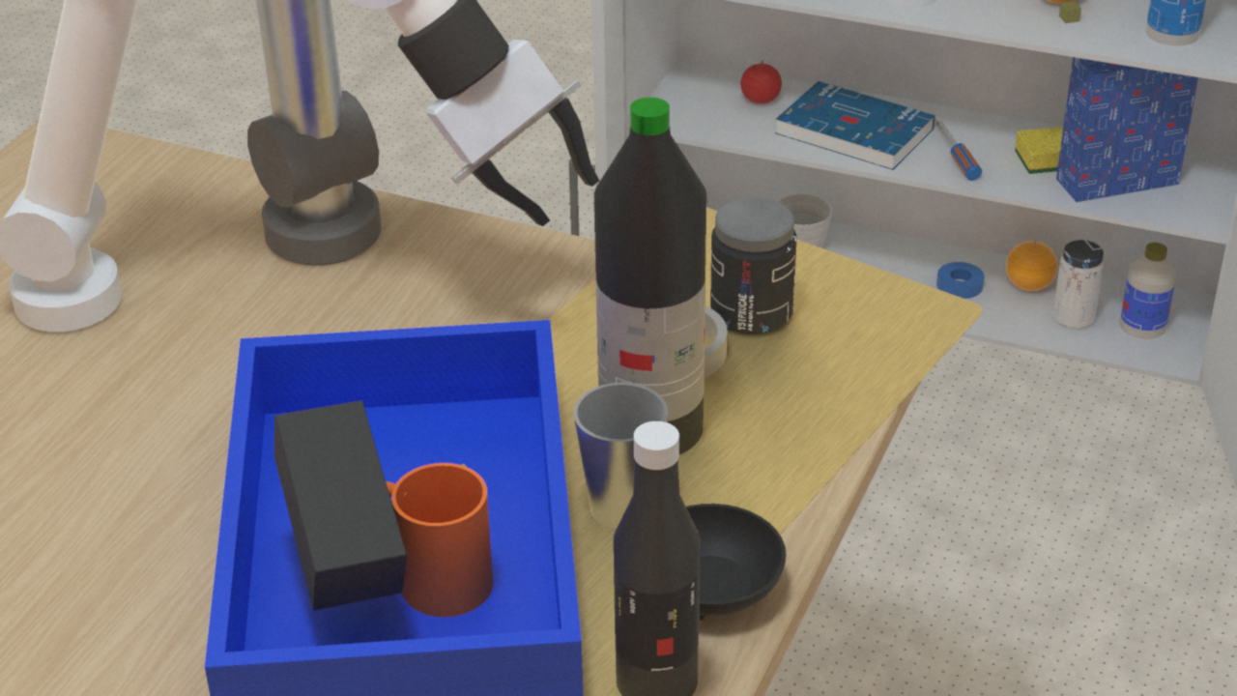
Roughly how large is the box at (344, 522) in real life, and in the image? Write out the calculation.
True span ~ 14.7 cm
Edges: (315, 408), (364, 599)
Span in the image = sqrt((364 - 315)**2 + (599 - 408)**2) = 197 px
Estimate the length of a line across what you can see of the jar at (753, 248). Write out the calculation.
True span ~ 12.0 cm
Edges: (752, 332), (755, 197)
Span in the image = sqrt((755 - 752)**2 + (332 - 197)**2) = 135 px
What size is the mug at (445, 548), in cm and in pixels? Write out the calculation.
True span ~ 11.4 cm
Edges: (433, 464), (455, 614)
Span in the image = sqrt((455 - 433)**2 + (614 - 464)**2) = 152 px
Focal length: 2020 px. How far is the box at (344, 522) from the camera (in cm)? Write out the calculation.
Distance from the camera = focal length * true span / span in the image = 2020 * 14.7 / 197 = 150.7 cm
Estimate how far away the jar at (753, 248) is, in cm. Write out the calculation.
Distance from the camera = focal length * true span / span in the image = 2020 * 12.0 / 135 = 179.6 cm
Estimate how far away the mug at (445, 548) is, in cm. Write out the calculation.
Distance from the camera = focal length * true span / span in the image = 2020 * 11.4 / 152 = 151.5 cm
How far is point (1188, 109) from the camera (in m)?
2.739
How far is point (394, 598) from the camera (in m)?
1.542
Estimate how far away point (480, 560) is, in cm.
151.1
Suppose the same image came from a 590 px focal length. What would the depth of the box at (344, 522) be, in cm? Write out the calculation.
Distance from the camera = focal length * true span / span in the image = 590 * 14.7 / 197 = 44.0 cm
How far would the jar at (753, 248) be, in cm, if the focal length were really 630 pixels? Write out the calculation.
Distance from the camera = focal length * true span / span in the image = 630 * 12.0 / 135 = 56.0 cm
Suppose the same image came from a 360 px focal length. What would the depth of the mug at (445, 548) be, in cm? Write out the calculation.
Distance from the camera = focal length * true span / span in the image = 360 * 11.4 / 152 = 27.0 cm
